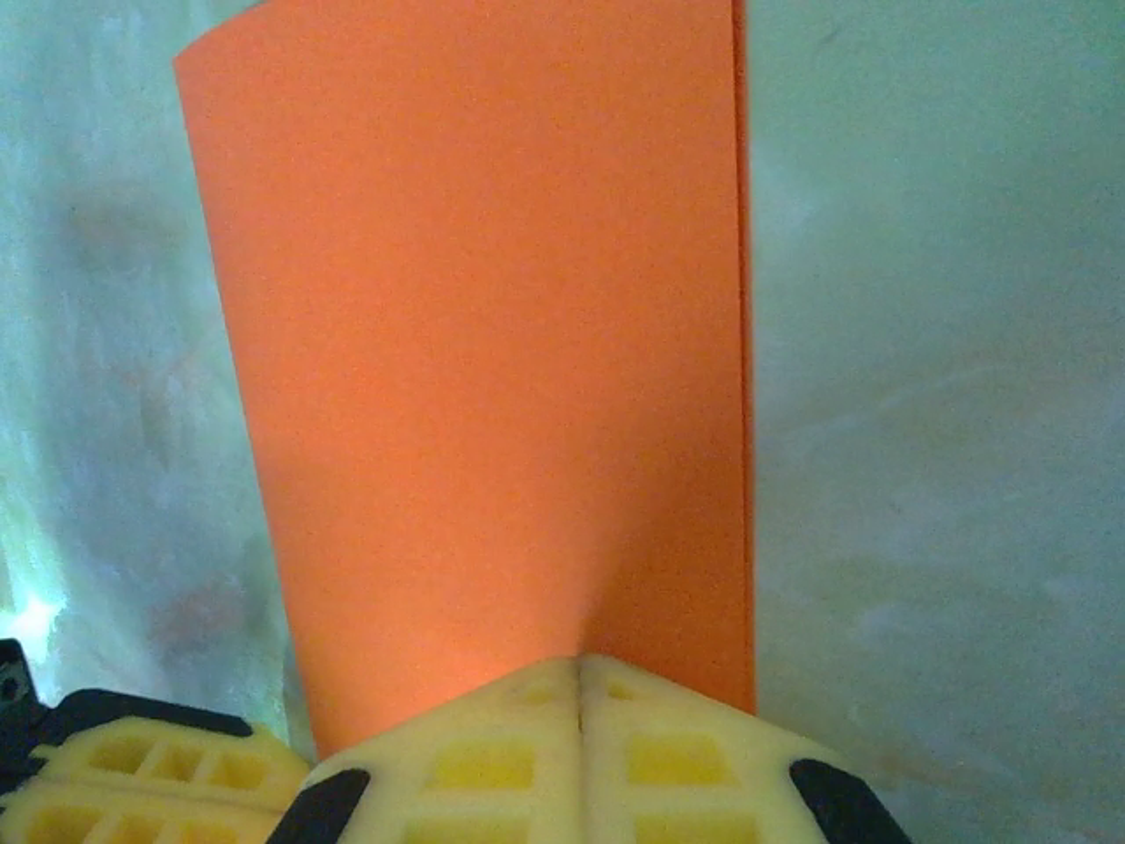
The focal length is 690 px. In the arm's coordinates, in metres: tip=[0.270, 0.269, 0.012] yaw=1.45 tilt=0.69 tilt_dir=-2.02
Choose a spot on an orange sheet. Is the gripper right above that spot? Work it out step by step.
Orange sheet: pixel (475, 206)
Where the gripper would land: (590, 682)
Error right in the picture ≈ -0.014 m
Error up in the picture ≈ 0.064 m
Picture right, in the arm's axes = (cos(yaw), sin(yaw)) = (cos(1.45), sin(1.45)) = (0.121, 0.993)
Picture up, in the arm's axes = (-sin(yaw), cos(yaw)) = (-0.993, 0.121)
Move = error right × picture right + error up × picture up = -0.014 × (0.121, 0.993) + 0.064 × (-0.993, 0.121) = (-0.065, -0.006) m
Target = tip + move = (0.270, 0.269) + (-0.065, -0.006) = (0.205, 0.263) m
Distance to move = √((-0.065)² + (-0.006)²) = 0.065 m
Lined up (within 0.02 m)? 0.065 ≥ 0.02, so no
